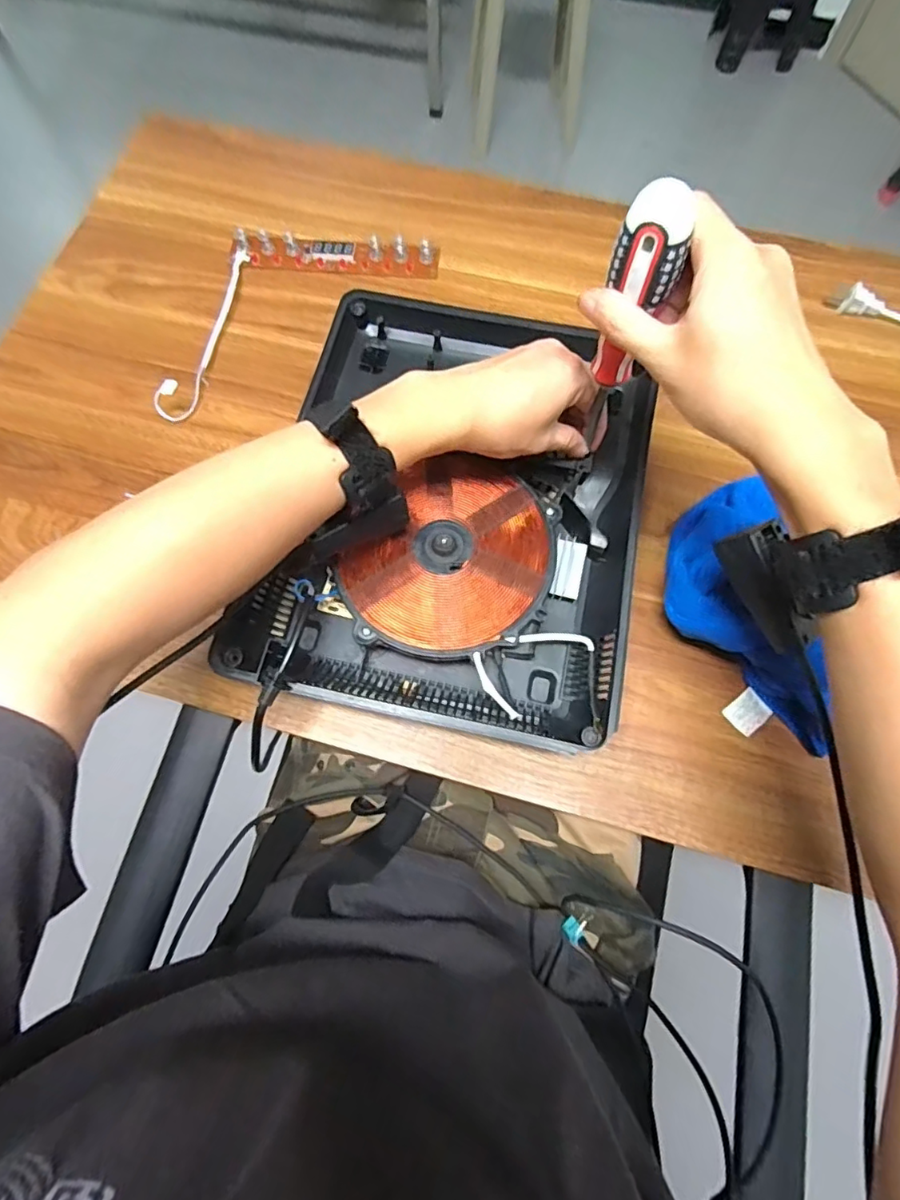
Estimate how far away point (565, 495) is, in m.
0.41
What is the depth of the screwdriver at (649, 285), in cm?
34.3
